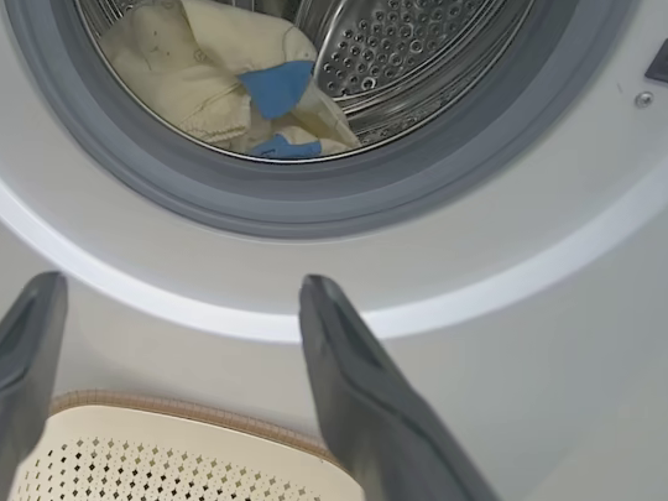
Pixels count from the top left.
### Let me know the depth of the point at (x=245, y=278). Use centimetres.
42.4 cm.

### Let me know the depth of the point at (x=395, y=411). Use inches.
3.0 in.

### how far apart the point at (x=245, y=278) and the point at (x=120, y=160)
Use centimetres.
12.2 cm.

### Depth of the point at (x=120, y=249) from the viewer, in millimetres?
406 mm.

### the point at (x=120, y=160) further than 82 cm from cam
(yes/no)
No.

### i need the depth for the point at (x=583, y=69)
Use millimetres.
340 mm.

